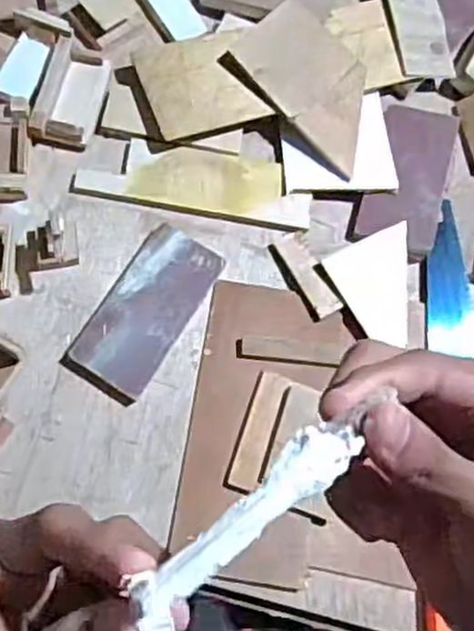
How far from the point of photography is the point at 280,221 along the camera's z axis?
85.1 centimetres

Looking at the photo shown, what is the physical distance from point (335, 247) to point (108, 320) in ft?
0.922

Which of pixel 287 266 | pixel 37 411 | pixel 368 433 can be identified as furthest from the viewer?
pixel 287 266

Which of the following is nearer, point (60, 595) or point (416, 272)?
point (60, 595)

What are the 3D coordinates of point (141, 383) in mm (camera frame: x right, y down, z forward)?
(-106, 75, 778)

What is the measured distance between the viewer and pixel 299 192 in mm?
858

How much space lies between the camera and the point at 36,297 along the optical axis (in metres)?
0.791

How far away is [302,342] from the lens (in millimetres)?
811

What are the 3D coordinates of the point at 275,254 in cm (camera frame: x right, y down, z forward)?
(4.5, -7.4, 84.4)

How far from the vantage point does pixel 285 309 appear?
819 millimetres

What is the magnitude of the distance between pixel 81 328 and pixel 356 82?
453mm

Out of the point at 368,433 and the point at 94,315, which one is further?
the point at 94,315

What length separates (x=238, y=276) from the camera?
84.2 cm

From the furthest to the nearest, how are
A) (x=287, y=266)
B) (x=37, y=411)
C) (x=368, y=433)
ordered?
(x=287, y=266), (x=37, y=411), (x=368, y=433)

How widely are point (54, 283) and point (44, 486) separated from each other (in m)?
0.226

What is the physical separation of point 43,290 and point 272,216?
11.24 inches

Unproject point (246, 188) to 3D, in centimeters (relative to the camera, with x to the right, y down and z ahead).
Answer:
(1.1, -15.5, 85.8)

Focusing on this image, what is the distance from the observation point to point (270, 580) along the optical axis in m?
0.753

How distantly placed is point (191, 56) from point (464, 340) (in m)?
0.475

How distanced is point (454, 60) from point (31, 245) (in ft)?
1.963

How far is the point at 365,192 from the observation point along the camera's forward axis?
86.4cm

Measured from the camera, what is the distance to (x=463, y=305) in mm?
861

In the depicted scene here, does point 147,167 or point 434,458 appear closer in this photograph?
point 434,458
